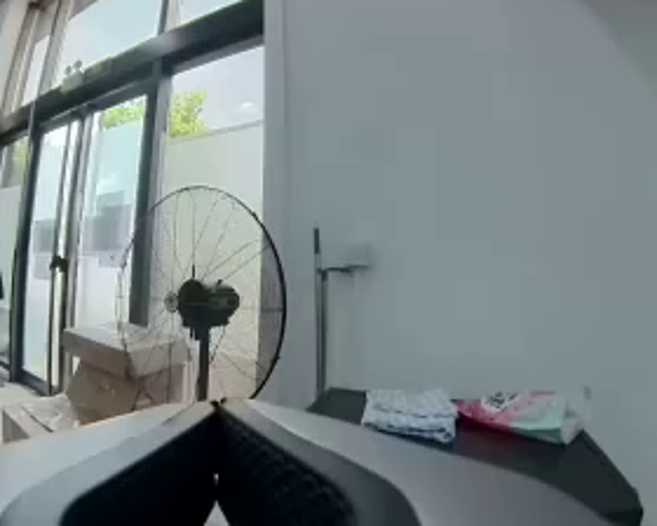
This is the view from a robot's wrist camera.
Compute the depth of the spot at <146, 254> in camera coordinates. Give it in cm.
The camera is 174.9 cm from the spot at <146, 254>.

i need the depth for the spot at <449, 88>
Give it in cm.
Close to 116.0 cm.

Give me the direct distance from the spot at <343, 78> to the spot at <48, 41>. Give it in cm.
I get 320.3 cm.

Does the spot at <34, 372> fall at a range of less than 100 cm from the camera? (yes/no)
No

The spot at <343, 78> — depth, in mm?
1257 mm or so.

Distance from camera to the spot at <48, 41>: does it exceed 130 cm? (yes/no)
Yes

